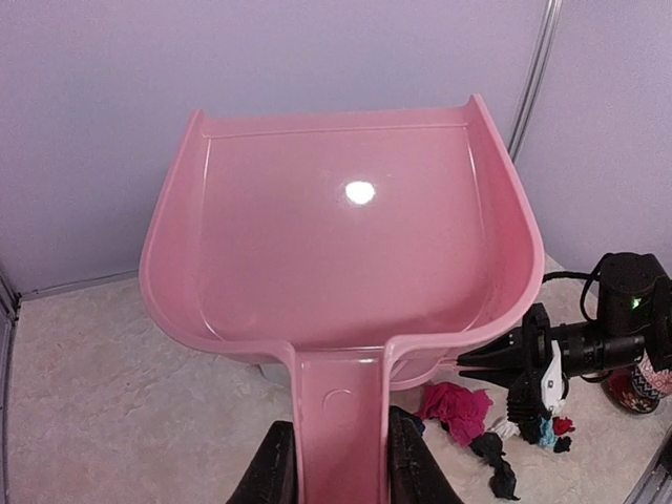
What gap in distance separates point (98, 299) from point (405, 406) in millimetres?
512

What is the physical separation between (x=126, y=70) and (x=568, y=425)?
31.95 inches

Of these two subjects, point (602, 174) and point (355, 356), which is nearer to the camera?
point (355, 356)

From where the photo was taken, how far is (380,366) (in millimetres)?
87

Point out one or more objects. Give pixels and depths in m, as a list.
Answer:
- pink dustpan [345, 252]: 0.145 m

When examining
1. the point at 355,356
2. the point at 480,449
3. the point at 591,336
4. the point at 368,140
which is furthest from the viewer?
the point at 480,449

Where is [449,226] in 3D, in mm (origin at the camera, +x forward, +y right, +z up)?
(147, 46, 11)

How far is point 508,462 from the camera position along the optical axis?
0.40 metres

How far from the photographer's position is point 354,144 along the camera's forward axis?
0.545ft

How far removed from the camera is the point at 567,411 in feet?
1.53

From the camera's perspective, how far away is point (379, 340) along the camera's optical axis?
5.15 inches

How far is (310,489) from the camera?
6.2cm

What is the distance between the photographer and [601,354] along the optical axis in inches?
11.55

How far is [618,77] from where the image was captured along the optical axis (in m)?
0.59

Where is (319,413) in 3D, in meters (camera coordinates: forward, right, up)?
(0.084, -0.004, -0.039)

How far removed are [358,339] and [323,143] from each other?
9.1 centimetres

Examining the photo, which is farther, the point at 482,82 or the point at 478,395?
the point at 482,82
